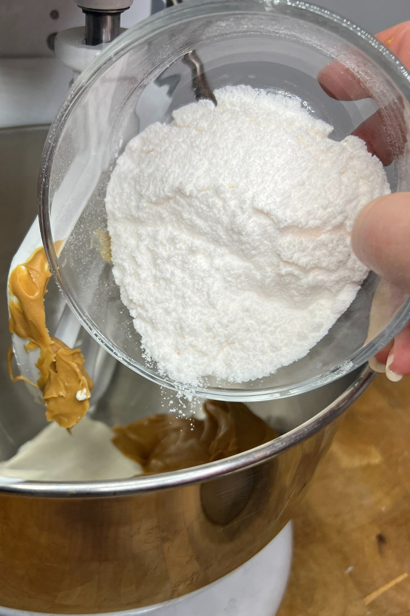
Question: Determine whether the white powder mound is positioned at a distance of less than 10 centimeters from the camera. (yes/no)
Answer: No

Question: Distance of the surface at (121, 324) from the lens in centimetres? Leave out the unit.
Answer: 28.1

Question: From the camera, how far is the surface at (398, 150) in centimetres? Leave out the unit.
Answer: 26.1

